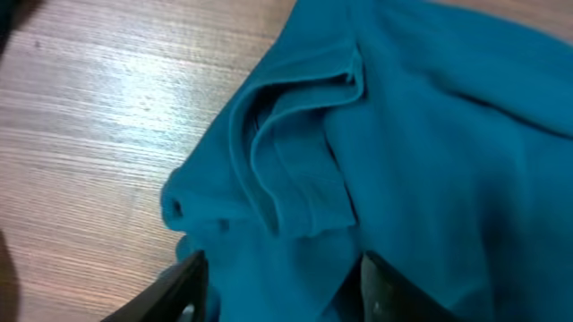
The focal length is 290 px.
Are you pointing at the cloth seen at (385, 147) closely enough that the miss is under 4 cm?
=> No
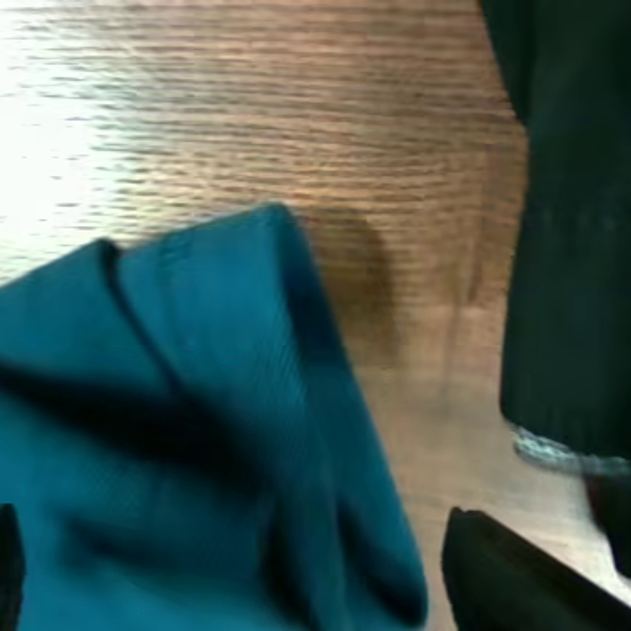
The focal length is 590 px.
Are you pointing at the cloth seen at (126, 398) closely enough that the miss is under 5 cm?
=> Yes
